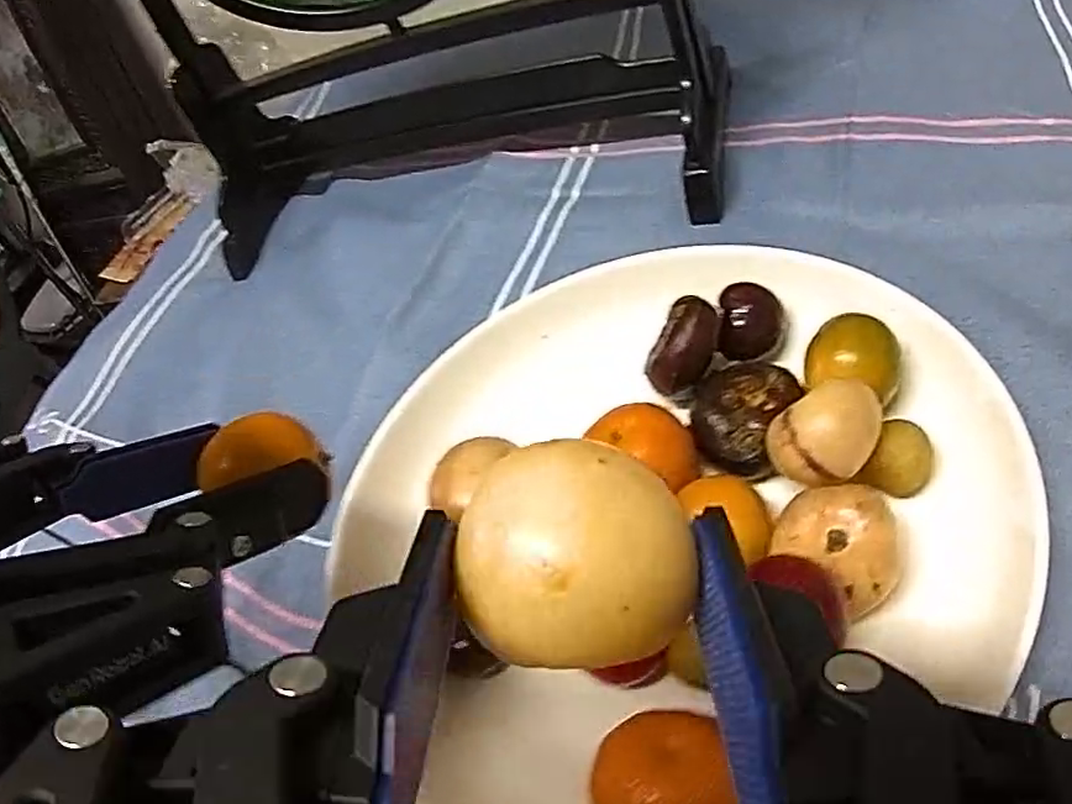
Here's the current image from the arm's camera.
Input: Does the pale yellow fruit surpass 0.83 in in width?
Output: Yes
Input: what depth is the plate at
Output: 9 in
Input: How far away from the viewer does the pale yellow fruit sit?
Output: 4 in
